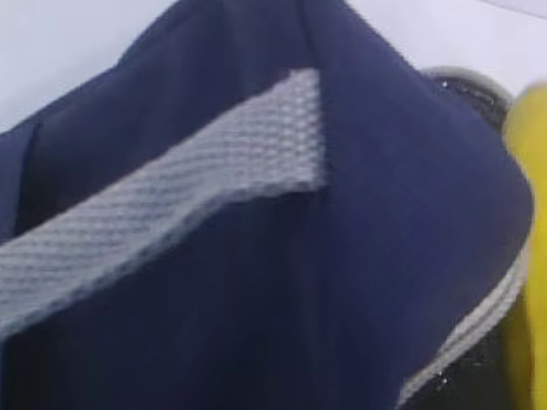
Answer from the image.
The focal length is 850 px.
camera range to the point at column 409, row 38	50.9 cm.
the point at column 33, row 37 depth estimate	39.1 cm.
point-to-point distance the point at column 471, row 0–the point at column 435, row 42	5.5 cm.
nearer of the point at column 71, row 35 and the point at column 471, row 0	The point at column 71, row 35.
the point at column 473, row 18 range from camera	54.8 cm.
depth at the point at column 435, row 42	51.8 cm.
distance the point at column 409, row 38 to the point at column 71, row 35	20.4 cm.
